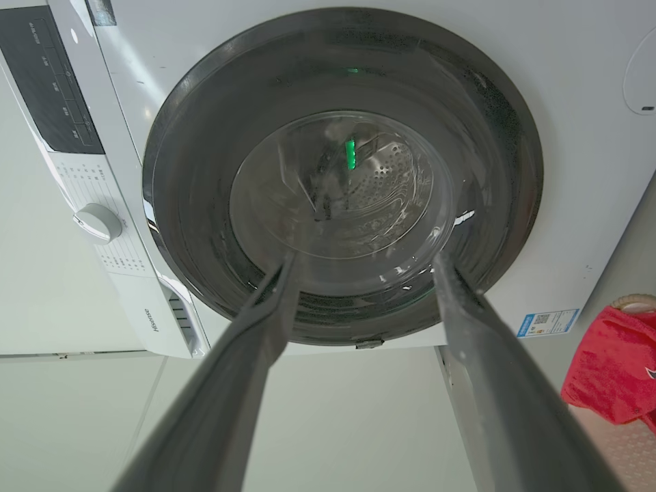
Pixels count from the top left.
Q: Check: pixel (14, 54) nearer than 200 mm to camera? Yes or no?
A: no
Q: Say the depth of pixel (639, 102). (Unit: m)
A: Close to 0.396 m.
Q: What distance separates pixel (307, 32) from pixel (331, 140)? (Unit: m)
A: It's about 0.123 m.
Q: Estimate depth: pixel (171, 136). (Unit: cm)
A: Close to 34.9 cm.
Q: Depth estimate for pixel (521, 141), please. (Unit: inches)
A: Close to 14.4 in.
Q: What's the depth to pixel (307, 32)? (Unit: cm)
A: Depth: 29.8 cm.
